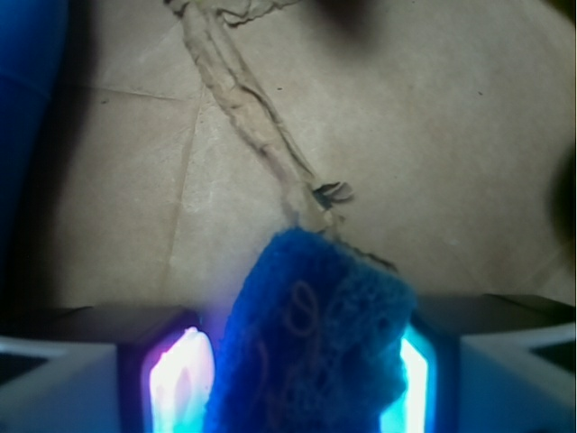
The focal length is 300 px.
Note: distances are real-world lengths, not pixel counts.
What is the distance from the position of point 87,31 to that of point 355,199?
0.07m

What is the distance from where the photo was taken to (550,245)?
71 millimetres

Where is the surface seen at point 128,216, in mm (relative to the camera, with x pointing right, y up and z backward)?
(-32, 1, -65)

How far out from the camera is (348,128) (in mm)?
68

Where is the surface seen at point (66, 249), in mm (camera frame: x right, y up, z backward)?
(-47, -6, -64)

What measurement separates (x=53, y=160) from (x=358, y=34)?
7.6cm

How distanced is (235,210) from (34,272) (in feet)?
0.16

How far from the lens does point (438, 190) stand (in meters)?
0.07

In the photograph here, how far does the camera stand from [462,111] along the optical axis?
0.227 ft

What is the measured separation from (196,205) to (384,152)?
0.04 metres

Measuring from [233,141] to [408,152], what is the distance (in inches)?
1.59

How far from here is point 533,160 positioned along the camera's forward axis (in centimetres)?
7.1

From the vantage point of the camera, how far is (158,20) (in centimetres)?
6.5

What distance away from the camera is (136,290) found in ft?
0.21

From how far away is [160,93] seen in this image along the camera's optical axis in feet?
0.21

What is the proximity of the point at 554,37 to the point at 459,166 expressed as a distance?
0.05m

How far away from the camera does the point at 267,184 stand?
0.217 ft

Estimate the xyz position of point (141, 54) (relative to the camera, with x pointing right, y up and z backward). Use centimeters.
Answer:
(-3.0, 3.8, -6.5)
